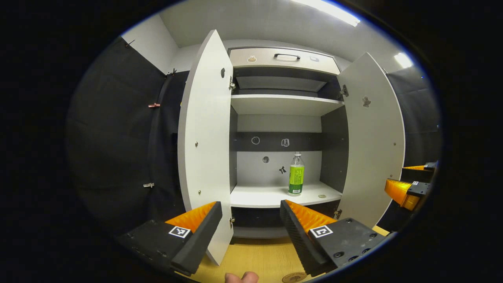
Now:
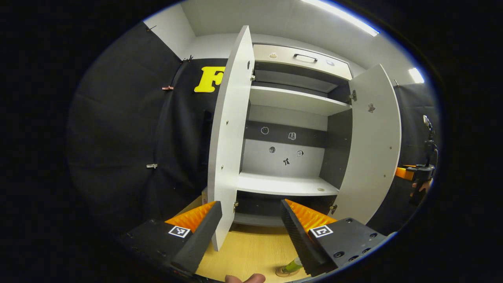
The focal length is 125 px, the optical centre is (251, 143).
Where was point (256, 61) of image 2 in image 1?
[234, 67]
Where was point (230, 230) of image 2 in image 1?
[231, 243]
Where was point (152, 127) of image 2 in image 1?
[143, 147]
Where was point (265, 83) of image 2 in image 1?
[250, 90]
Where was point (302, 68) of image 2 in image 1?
[285, 68]
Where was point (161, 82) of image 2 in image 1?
[147, 100]
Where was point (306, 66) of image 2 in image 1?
[289, 66]
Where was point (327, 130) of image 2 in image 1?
[322, 132]
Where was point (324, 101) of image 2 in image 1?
[313, 101]
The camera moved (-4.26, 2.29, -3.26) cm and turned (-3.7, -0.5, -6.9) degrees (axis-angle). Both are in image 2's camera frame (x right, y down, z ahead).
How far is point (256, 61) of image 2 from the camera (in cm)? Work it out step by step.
Match in image 1: (234, 67)
Lens distortion: too large to triangulate
Estimated depth ≈ 44.9 cm
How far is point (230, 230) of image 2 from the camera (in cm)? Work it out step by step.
Match in image 1: (231, 243)
Lens distortion: too large to triangulate
Estimated depth ≈ 50.3 cm
